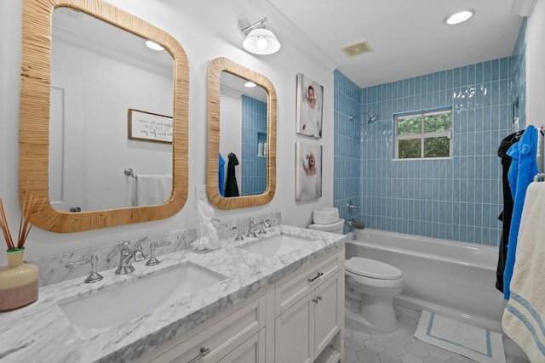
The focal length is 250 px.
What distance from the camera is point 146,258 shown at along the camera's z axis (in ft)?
3.76

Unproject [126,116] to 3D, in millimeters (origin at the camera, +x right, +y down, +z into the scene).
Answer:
(-669, -296, 1136)

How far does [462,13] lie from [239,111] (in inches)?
72.3

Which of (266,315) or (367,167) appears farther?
(367,167)

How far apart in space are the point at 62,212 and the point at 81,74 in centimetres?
55

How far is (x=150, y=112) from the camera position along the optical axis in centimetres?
121

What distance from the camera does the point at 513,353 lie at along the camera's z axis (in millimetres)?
1761

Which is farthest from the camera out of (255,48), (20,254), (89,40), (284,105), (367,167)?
(367,167)

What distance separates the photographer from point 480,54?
249 cm

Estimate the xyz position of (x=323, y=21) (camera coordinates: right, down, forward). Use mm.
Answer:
(401, -1269, 1966)

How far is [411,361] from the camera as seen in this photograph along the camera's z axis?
1.72 metres

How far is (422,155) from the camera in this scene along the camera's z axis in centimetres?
311

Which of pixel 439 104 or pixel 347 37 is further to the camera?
pixel 439 104

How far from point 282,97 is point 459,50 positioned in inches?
73.7

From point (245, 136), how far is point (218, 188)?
1.43ft

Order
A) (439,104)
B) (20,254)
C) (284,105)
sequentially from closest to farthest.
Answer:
(20,254)
(284,105)
(439,104)

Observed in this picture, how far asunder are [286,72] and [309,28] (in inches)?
15.7

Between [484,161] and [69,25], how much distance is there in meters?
3.55

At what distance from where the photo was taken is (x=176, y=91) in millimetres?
1288

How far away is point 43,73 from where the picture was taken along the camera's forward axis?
907 mm

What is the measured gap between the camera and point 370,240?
323 centimetres

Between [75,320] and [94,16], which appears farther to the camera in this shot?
[94,16]

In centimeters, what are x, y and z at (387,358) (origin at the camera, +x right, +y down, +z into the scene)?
(82, 125, 176)
